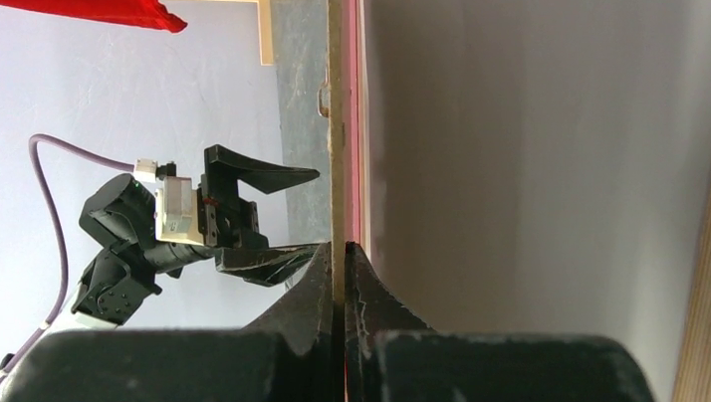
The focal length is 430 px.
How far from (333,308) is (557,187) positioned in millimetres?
149

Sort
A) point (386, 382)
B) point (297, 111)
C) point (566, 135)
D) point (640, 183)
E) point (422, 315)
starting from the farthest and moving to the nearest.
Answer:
point (297, 111)
point (422, 315)
point (566, 135)
point (640, 183)
point (386, 382)

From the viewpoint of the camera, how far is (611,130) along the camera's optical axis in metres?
0.169

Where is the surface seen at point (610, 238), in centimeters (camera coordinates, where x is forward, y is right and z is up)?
(17.4, 10.2, -1.5)

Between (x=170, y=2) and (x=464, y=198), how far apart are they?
803 millimetres

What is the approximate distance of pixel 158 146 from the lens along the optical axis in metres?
0.862

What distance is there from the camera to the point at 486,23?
233 mm

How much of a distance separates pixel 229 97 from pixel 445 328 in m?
0.737

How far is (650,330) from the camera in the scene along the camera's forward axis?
16.1 centimetres

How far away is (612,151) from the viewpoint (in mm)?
170

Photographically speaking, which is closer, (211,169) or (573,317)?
(573,317)

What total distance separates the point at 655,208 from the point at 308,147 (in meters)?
0.533

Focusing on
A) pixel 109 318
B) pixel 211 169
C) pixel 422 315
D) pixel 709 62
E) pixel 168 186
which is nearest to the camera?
pixel 709 62

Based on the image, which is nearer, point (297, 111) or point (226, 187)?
point (226, 187)

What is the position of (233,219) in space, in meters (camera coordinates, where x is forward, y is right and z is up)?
(0.459, -0.131, -0.020)

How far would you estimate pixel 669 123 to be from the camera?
0.148 m

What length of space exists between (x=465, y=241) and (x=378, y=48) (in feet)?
0.620

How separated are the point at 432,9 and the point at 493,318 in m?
0.199

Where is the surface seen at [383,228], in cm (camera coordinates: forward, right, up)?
(39.6, 2.6, -2.5)

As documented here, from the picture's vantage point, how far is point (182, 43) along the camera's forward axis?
0.847 meters

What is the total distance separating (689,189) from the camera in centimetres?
14.4

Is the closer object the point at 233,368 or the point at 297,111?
the point at 233,368

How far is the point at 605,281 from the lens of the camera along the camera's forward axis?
0.178 meters
